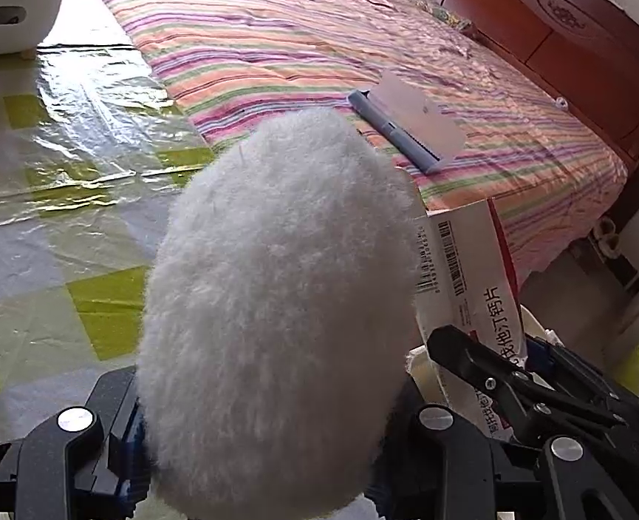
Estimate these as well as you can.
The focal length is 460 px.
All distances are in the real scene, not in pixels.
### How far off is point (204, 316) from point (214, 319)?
0.1 inches

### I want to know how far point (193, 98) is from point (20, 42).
8.0 inches

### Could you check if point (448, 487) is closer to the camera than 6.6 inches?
Yes

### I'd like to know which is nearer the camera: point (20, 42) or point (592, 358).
Point (20, 42)

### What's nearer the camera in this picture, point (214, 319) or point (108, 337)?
Point (214, 319)

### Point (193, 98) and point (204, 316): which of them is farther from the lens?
Point (193, 98)

